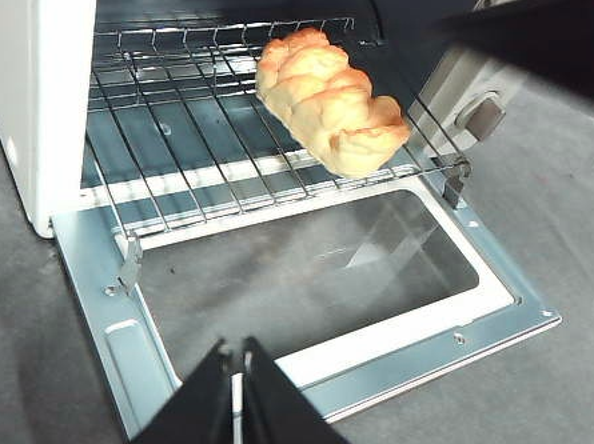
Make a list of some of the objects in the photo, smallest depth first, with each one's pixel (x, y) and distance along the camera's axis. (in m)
1. braided bread loaf: [309, 83], 0.368 m
2. metal wire rack: [178, 138], 0.449 m

